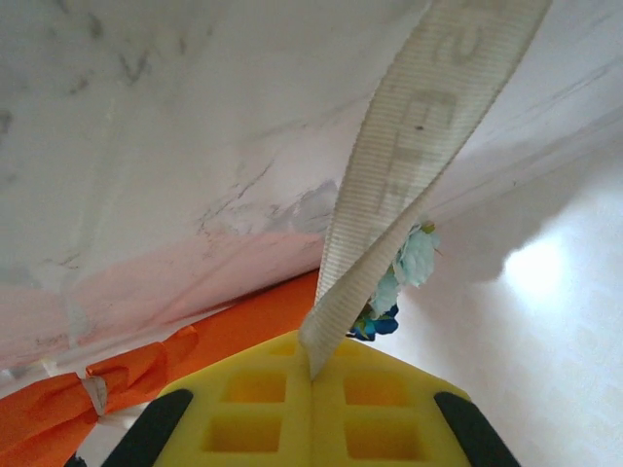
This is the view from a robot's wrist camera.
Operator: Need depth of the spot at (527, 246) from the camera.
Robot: 47.4cm
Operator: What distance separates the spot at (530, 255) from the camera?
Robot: 47.3cm
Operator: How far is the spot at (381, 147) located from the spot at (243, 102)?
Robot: 2.6cm
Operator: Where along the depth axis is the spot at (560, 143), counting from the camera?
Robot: 24.6cm
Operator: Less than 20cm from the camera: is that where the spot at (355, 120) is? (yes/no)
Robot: yes
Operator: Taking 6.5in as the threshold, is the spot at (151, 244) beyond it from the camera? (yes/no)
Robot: no
